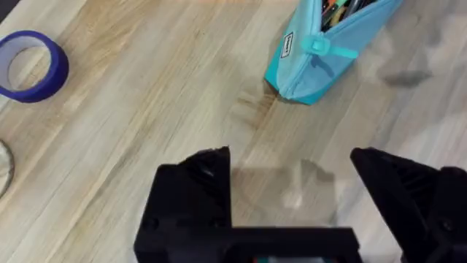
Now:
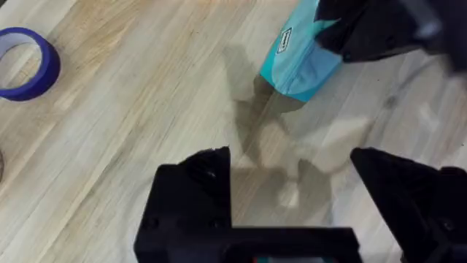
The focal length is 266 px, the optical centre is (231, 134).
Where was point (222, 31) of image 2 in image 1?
[227, 31]
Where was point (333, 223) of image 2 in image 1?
[336, 224]
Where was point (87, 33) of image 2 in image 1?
[95, 35]
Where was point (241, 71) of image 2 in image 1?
[246, 71]
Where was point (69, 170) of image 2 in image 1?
[78, 170]
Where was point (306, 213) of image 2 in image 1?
[312, 214]
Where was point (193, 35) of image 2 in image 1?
[198, 36]
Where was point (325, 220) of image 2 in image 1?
[332, 221]
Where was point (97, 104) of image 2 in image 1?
[105, 105]
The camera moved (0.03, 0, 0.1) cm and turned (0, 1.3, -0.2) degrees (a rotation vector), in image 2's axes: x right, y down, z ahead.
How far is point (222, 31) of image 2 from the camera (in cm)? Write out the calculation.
Match in image 1: (227, 31)
Lens distortion: small
Corrected for the turn = (227, 31) rotated by (0, -1.3, 0.2) degrees = (221, 31)
Parallax in x = 221 - 222 = -1 px, too small to triangulate
Depth by eye ≈ 38.5 cm
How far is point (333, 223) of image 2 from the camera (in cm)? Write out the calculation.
Match in image 1: (336, 224)
Lens distortion: small
Corrected for the turn = (336, 224) rotated by (0, -1.3, 0.2) degrees = (329, 224)
Parallax in x = 329 - 333 = -4 px, too small to triangulate
Depth by eye ≈ 33.7 cm
